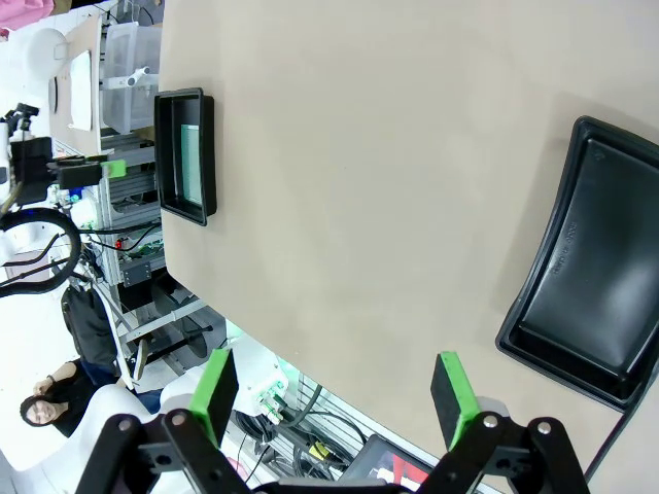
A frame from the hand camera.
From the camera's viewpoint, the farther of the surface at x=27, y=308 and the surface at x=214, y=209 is the surface at x=27, y=308.
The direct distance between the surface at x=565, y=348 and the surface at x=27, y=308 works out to 3138 mm.
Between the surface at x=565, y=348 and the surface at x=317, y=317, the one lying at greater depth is the surface at x=317, y=317.
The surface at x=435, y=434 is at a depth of 379 mm.
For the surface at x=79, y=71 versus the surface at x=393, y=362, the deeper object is the surface at x=79, y=71.
